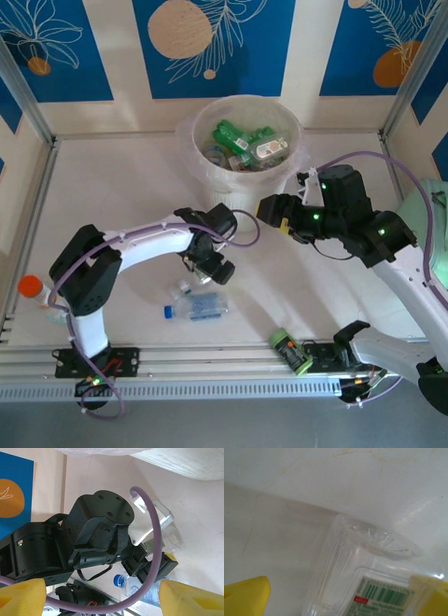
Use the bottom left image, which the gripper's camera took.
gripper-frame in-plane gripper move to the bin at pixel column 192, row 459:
10.9 cm right, then 6.0 cm up
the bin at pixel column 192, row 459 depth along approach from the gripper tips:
14.5 cm
